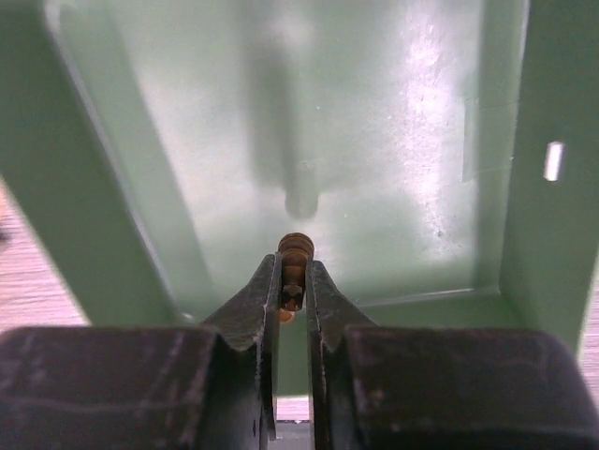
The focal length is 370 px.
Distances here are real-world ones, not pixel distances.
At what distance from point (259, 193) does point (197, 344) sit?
0.149 m

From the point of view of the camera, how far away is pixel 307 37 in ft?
0.487

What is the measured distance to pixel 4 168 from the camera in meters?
0.124

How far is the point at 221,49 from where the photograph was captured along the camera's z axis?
152 mm

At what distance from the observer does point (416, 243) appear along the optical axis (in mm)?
194

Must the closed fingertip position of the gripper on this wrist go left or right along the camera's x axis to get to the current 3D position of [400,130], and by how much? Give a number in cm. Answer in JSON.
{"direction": "right", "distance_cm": 4.8}

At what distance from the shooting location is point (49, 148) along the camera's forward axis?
0.472ft

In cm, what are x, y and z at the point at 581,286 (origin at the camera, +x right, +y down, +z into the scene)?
(10.0, 2.2, 12.9)

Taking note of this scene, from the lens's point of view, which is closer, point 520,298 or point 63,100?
point 63,100

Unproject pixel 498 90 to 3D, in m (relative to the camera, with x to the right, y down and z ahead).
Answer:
(0.084, -0.057, 0.154)

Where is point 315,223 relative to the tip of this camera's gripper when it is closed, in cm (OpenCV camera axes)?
(1.1, -1.8, 4.1)

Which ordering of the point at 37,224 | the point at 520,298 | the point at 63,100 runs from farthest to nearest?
the point at 520,298 → the point at 63,100 → the point at 37,224

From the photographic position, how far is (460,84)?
0.506 feet

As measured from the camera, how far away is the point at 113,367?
3.2cm

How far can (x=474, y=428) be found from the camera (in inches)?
1.15

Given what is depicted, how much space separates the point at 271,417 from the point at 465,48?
152mm

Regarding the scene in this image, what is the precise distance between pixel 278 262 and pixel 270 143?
62 millimetres

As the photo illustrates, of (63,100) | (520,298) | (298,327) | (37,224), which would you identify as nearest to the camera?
(37,224)

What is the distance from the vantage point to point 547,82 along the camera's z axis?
134 millimetres

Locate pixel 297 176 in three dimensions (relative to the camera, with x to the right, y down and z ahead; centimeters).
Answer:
(-0.2, -2.3, 17.8)

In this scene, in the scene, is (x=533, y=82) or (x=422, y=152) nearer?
(x=533, y=82)

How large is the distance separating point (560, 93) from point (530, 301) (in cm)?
9.3

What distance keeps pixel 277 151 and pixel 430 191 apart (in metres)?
0.076

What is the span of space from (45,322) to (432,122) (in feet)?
0.861

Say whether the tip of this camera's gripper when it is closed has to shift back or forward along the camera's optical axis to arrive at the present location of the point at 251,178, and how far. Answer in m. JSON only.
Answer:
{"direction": "forward", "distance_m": 0.030}

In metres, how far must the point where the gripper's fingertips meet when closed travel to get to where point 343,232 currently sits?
0.051

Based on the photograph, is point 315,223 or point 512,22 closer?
point 512,22
